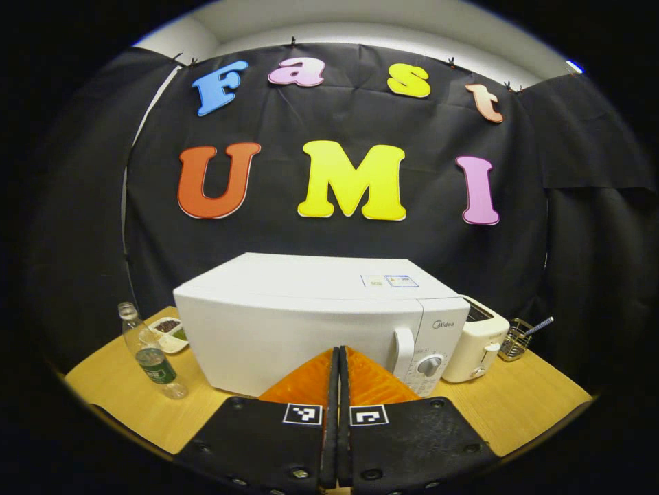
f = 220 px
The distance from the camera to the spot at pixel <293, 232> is 657 mm.
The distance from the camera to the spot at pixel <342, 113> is 621 mm.
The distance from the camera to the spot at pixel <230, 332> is 230 mm.
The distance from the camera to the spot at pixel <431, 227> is 631 mm.
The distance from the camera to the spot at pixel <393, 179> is 640 mm.
